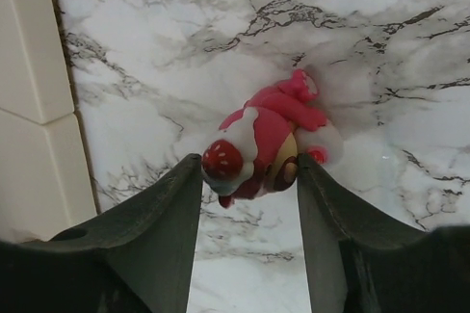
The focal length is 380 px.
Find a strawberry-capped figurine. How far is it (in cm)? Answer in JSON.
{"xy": [249, 163], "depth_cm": 12.8}
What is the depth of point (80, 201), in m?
0.262
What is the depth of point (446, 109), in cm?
14.4
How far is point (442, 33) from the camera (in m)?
0.134
